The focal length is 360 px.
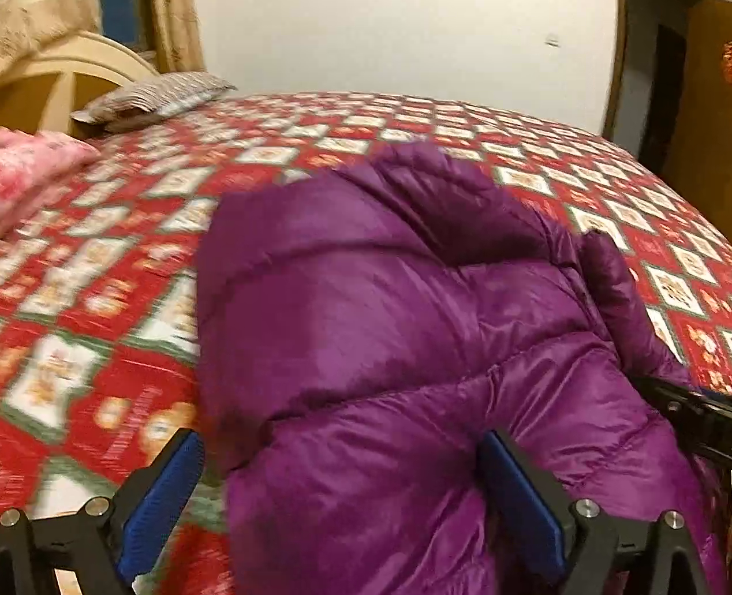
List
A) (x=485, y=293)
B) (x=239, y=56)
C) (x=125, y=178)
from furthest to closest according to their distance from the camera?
1. (x=239, y=56)
2. (x=125, y=178)
3. (x=485, y=293)

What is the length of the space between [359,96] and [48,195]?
3.085ft

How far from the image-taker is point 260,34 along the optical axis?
164.7 cm

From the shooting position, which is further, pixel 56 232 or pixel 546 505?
pixel 56 232

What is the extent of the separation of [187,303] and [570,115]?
238.8 cm

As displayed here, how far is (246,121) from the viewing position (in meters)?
0.755

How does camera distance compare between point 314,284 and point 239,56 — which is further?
point 239,56

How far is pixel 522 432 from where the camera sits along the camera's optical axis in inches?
4.04

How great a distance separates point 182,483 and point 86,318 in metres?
0.219

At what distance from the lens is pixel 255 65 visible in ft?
5.839

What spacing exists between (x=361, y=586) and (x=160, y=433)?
146mm

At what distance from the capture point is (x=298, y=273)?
0.398 feet

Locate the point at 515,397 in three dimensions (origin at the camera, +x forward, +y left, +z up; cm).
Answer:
(11.1, -5.1, -3.3)

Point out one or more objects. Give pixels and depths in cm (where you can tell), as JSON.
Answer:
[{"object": "bed", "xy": [48, 373], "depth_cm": 17.3}, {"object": "striped pillow", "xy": [152, 98], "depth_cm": 87.5}, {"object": "brown door", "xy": [724, 119]}]

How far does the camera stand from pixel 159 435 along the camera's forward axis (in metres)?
0.156

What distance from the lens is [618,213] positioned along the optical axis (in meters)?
0.423

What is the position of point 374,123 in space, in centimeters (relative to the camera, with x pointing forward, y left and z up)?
(68.1, -2.4, 36.3)

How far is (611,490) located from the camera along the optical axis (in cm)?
7.5
